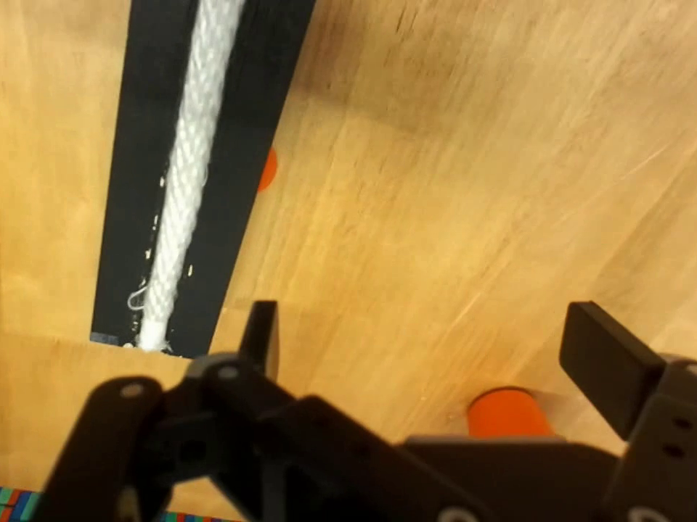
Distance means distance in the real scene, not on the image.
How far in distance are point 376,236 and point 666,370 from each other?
9.13 inches

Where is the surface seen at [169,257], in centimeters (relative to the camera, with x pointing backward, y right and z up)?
(-27.2, -9.3, 0.2)

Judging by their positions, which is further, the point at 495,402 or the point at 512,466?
the point at 495,402

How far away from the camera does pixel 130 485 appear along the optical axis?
0.271ft

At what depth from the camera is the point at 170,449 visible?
0.11m

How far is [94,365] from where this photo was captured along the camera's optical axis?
404 millimetres

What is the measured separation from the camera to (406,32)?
0.886 ft

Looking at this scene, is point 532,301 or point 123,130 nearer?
point 123,130

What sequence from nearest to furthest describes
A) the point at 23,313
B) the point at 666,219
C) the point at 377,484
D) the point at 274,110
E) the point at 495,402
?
1. the point at 377,484
2. the point at 274,110
3. the point at 666,219
4. the point at 23,313
5. the point at 495,402

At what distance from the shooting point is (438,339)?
40.1 centimetres

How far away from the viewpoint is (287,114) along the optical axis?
0.958 feet

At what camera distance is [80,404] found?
1.412ft

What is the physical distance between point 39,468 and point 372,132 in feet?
1.45

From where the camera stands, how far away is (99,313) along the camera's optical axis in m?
0.30

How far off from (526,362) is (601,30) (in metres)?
0.24

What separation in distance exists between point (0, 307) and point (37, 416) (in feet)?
0.40

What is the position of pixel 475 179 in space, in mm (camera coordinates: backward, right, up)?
(-322, 76, 49)
